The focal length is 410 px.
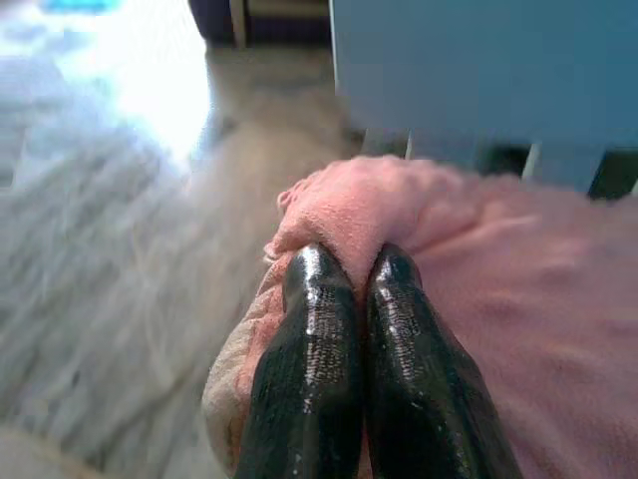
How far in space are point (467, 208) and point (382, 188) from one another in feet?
0.10

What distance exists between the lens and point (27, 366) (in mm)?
617

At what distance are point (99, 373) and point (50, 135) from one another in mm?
739

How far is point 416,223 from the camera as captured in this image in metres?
0.11

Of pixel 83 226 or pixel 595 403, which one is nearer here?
pixel 595 403

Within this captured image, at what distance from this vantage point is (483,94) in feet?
0.80

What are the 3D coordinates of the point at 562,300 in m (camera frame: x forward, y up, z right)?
(0.109, -0.017, 0.065)

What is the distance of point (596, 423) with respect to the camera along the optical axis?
8.4 centimetres

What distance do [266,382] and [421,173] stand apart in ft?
0.34

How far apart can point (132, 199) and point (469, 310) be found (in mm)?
918

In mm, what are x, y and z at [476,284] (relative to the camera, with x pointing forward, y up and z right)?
(111, -13, 42)

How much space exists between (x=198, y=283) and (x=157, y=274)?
85mm

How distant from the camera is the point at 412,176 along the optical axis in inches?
5.25

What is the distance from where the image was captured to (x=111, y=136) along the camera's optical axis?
105.3 centimetres

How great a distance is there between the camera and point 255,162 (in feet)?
3.27

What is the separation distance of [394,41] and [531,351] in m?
0.19

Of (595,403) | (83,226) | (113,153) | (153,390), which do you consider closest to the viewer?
(595,403)

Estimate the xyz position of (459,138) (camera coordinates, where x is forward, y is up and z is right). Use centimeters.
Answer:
(26.5, 6.6, 8.9)

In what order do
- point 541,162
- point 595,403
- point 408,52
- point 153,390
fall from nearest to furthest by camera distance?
1. point 595,403
2. point 408,52
3. point 541,162
4. point 153,390

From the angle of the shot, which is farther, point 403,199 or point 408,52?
point 408,52

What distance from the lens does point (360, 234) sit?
0.301ft

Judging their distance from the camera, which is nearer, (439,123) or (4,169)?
(439,123)

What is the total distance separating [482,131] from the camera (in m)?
0.26
